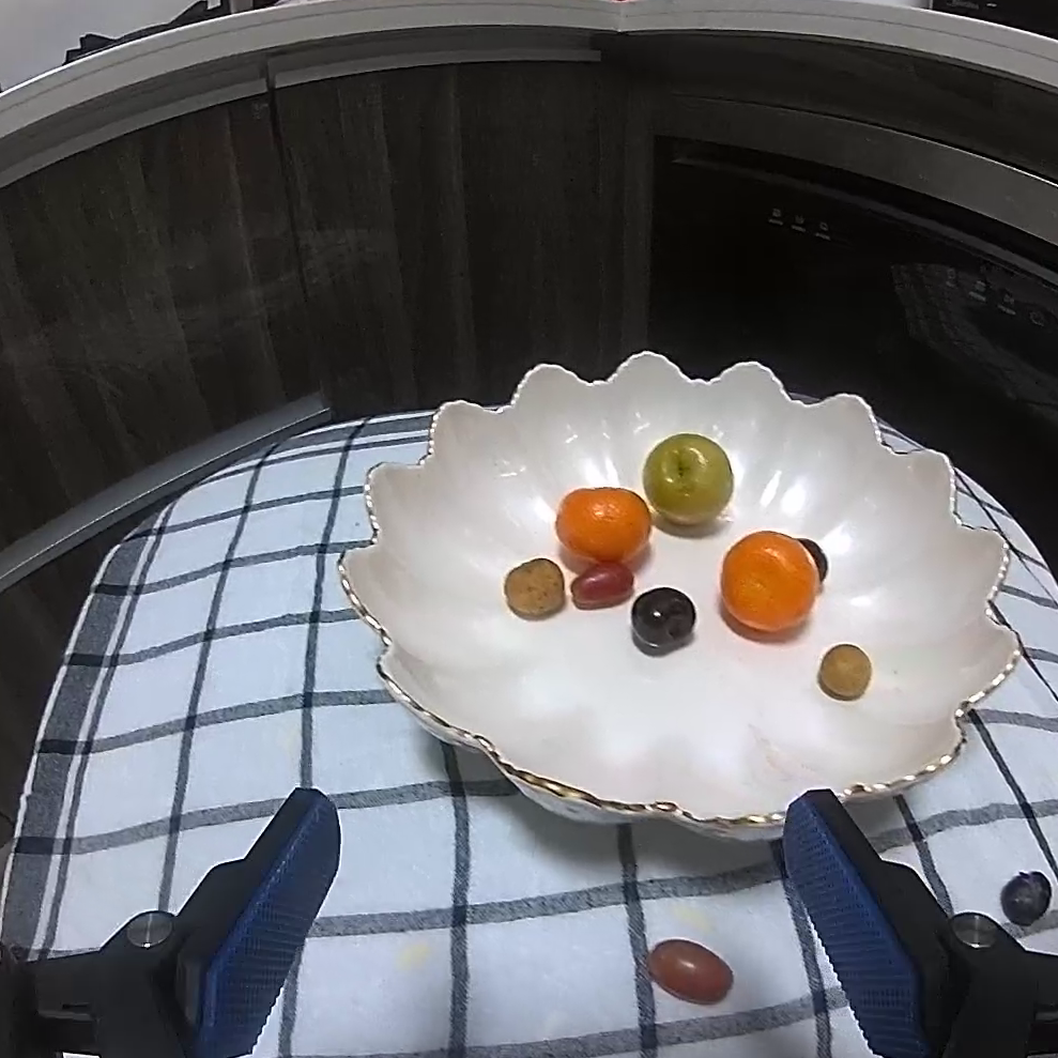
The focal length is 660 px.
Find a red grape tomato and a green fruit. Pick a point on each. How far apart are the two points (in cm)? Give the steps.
Red grape tomato: pixel (600, 584), depth ≈ 30.4 cm
Green fruit: pixel (687, 477), depth ≈ 32.1 cm
Offset in the image plane ≈ 7.1 cm
Depth offset = 32.1 − 30.4 = 1.7 cm
Total distance = √(offset in the image plane² + depth offset²) = √(7.1² + 1.7²) = 7.3 cm
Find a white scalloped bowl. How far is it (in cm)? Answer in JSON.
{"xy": [890, 535], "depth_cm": 30.5}
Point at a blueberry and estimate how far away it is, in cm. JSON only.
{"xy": [1026, 898], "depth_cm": 19.1}
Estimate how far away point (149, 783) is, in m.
0.25
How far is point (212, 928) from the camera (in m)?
0.07
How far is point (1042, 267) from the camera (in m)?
0.35
